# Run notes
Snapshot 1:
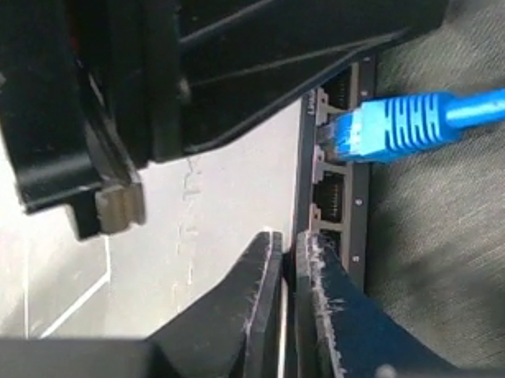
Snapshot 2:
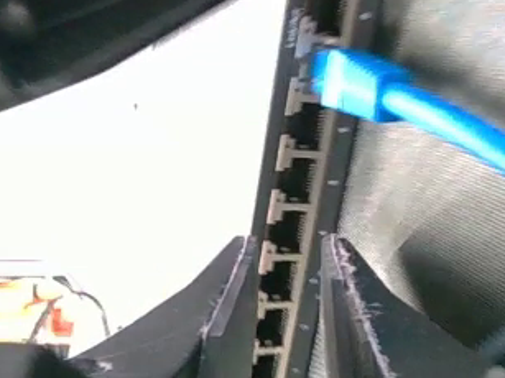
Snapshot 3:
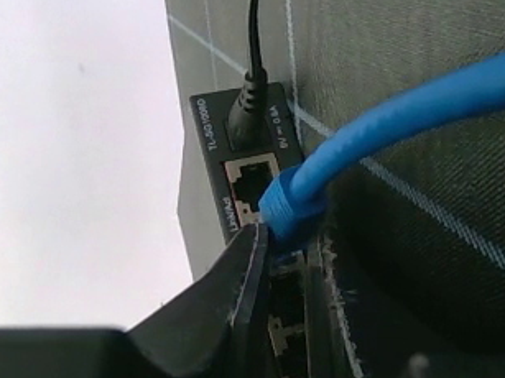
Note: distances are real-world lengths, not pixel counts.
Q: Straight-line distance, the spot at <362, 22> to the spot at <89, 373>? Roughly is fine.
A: Roughly 9 cm.
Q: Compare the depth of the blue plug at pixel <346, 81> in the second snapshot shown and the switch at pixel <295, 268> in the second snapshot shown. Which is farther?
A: The switch.
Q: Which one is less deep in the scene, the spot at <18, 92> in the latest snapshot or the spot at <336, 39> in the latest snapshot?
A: The spot at <336, 39> in the latest snapshot.
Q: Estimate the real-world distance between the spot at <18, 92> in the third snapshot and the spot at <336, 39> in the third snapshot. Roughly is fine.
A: Roughly 32 cm.
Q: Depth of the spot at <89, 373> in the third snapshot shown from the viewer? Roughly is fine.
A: Roughly 4 cm.
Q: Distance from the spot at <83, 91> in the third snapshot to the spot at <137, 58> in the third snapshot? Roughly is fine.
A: Roughly 4 cm.
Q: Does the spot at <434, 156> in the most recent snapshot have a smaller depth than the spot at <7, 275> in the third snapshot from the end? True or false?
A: True.
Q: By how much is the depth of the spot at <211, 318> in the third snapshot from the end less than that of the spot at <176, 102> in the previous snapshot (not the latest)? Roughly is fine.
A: 30 cm.
